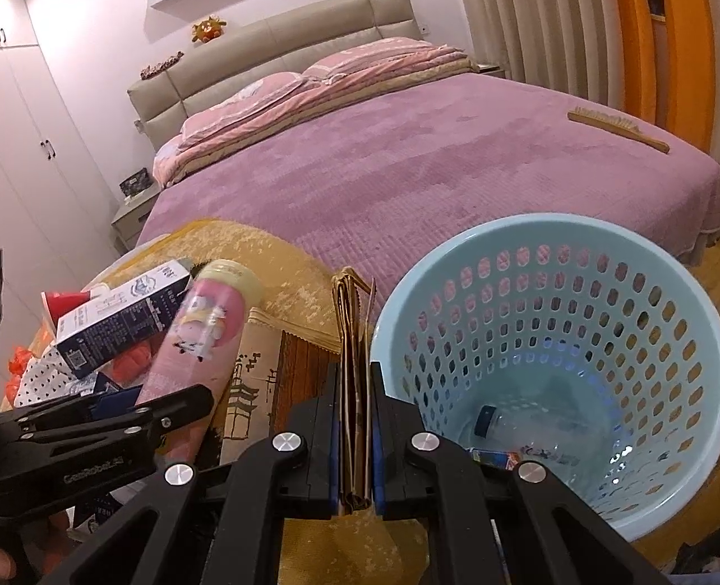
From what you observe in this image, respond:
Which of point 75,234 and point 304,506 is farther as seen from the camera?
point 75,234

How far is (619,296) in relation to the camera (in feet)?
0.83

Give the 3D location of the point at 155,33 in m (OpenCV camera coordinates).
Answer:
(-1.266, -1.609, 1.402)

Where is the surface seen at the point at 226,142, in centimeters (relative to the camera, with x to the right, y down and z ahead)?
(-59.0, -66.4, 134.9)

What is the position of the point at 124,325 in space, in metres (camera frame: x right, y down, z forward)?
(-0.176, 0.025, 0.215)

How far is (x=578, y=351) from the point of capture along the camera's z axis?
32.5 centimetres

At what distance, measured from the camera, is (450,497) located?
62mm

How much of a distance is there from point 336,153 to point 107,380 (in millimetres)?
903

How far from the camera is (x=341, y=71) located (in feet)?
4.53

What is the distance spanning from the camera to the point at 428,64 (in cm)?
142.7

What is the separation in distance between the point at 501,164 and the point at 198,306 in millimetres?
696

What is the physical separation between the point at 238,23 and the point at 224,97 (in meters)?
0.56

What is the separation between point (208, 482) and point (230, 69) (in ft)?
7.08

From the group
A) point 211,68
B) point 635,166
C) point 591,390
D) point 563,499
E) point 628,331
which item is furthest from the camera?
point 211,68

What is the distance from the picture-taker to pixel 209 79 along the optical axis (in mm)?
1593

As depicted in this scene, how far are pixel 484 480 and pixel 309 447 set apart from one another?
4.6 centimetres

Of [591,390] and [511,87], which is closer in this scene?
[591,390]

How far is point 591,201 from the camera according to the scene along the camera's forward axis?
0.52m

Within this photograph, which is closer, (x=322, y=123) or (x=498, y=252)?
(x=498, y=252)

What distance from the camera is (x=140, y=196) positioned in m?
1.87

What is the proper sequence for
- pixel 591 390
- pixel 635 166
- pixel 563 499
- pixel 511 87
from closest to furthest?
pixel 563 499
pixel 591 390
pixel 635 166
pixel 511 87

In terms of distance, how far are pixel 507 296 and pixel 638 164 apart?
2.075 feet

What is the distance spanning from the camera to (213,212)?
3.022 ft
